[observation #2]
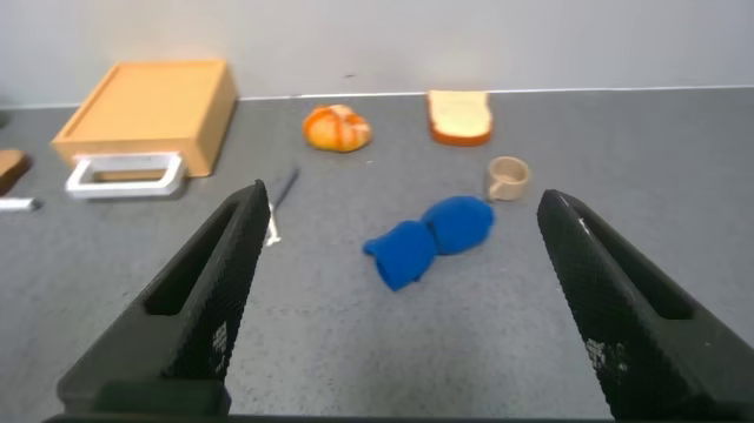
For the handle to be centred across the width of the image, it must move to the right.
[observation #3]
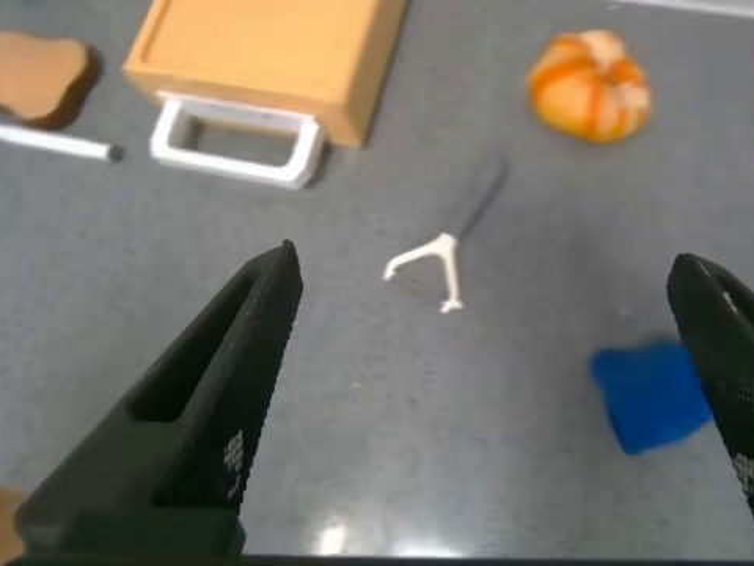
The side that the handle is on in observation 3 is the left.
